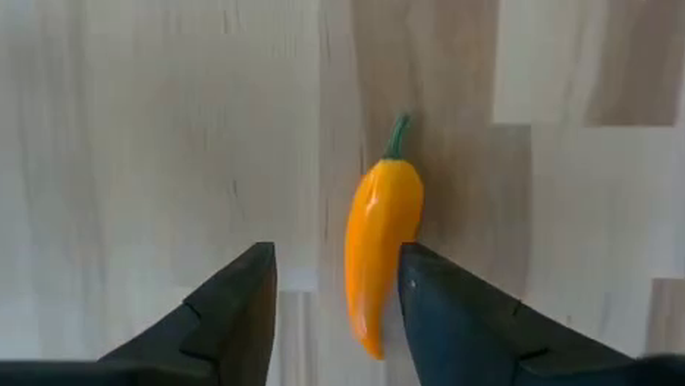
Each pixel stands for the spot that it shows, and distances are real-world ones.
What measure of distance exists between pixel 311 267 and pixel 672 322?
9.8cm

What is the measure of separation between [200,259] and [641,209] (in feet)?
0.394

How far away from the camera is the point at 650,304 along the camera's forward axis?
134mm

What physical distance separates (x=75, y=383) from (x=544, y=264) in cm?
12.5

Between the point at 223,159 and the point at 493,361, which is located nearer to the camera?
the point at 493,361

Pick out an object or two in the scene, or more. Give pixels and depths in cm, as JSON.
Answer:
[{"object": "orange pepper", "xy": [382, 253], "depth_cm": 12.2}]

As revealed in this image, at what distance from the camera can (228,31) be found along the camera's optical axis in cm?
12.4

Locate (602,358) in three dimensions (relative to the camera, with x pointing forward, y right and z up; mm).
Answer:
(62, 32, -21)

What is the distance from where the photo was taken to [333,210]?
0.435 ft

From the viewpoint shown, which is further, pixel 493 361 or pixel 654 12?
pixel 654 12

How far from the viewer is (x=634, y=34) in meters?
0.121

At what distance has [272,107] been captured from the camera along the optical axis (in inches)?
5.03

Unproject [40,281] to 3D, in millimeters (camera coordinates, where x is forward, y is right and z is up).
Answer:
(140, -94, -28)

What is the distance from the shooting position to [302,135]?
0.423ft

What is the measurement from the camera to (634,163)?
0.127 metres

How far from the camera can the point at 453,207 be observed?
131 millimetres

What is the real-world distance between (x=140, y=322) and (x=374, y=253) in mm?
77
